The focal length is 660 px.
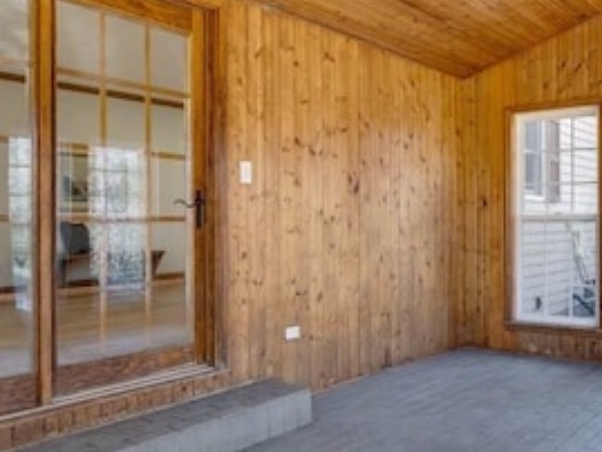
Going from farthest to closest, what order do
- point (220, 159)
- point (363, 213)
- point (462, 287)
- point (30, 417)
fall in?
point (462, 287) → point (363, 213) → point (220, 159) → point (30, 417)

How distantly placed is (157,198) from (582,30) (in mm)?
3780

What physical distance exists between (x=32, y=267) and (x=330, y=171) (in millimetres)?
2200

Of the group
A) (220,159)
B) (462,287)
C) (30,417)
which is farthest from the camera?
(462,287)

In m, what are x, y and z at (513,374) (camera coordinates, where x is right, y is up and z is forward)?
(1.68, -1.17, 4.98)

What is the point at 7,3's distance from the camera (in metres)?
3.47

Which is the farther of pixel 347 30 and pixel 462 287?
pixel 462 287

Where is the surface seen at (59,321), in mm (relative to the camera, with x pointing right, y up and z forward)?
(-1205, -486, 3644)

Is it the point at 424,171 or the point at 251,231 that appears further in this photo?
the point at 424,171

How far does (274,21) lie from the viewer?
4.55 metres

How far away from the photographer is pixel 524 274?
586 cm

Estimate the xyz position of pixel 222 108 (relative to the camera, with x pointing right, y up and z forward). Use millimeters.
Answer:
(-462, 741, 4263)

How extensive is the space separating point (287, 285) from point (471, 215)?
7.58ft

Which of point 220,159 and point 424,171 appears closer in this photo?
point 220,159

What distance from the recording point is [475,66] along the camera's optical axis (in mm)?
5906

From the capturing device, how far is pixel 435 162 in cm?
594

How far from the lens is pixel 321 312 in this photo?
491cm

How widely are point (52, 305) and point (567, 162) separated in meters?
4.31

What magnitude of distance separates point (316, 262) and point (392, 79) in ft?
5.73

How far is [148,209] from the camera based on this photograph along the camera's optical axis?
4077mm

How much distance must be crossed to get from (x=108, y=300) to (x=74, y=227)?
453mm

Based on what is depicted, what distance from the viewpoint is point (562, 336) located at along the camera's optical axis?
17.9 feet

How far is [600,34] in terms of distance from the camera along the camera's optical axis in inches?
205
